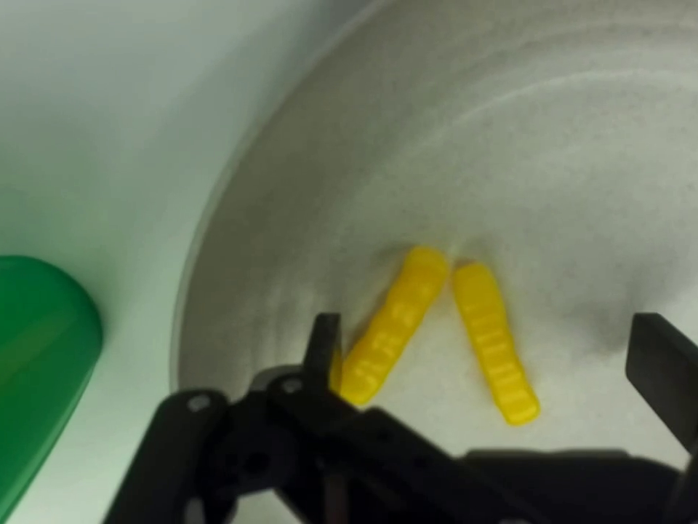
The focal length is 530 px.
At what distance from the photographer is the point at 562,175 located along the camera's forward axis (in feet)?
0.505

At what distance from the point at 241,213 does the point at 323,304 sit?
4.0 centimetres

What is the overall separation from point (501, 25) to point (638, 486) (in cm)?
11.3

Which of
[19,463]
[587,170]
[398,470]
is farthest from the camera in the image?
[587,170]

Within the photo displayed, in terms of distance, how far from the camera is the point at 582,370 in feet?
0.566

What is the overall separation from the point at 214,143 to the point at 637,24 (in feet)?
0.405

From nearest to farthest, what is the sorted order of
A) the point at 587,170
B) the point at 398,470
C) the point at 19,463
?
1. the point at 398,470
2. the point at 19,463
3. the point at 587,170

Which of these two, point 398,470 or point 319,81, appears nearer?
point 398,470

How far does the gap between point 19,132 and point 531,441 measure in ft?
0.630

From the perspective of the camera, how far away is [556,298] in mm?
165

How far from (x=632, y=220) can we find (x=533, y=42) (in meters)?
0.061

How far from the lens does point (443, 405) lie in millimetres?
179

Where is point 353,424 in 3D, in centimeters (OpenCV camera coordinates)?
(0.1, 2.9, 9.5)

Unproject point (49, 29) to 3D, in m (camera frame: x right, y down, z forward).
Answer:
(-0.085, -0.066, 0.158)

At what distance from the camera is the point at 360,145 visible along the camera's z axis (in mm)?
152

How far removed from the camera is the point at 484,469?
3.52 inches

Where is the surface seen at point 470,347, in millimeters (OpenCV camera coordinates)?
(40, 28, 172)

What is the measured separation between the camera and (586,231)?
158 mm

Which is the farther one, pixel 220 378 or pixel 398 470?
pixel 220 378

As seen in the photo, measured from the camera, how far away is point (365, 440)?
90mm

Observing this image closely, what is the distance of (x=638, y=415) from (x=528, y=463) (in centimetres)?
10.9

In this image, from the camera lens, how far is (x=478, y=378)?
175mm
